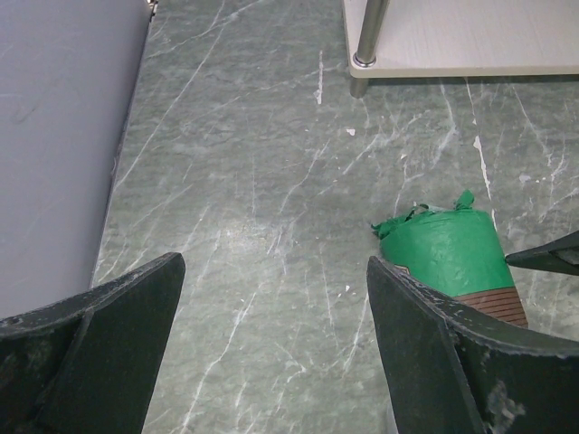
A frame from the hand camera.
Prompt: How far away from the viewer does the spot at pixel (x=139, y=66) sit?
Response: The camera sees the spot at pixel (x=139, y=66) at a depth of 56.0 centimeters.

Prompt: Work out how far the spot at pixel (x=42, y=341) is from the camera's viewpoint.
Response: The camera sees the spot at pixel (x=42, y=341) at a depth of 6.8 centimeters.

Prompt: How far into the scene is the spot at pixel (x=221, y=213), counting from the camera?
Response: In camera coordinates, the spot at pixel (x=221, y=213) has a depth of 46.1 centimeters.

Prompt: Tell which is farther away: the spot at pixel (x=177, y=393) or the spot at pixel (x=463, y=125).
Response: Between the spot at pixel (x=177, y=393) and the spot at pixel (x=463, y=125), the greater distance from the camera belongs to the spot at pixel (x=463, y=125).

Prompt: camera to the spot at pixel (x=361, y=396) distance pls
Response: The estimated depth of the spot at pixel (x=361, y=396) from the camera is 38.3 centimeters.

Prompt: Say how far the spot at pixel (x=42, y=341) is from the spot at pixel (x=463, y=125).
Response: The actual distance between the spot at pixel (x=42, y=341) and the spot at pixel (x=463, y=125) is close to 55.3 centimeters.

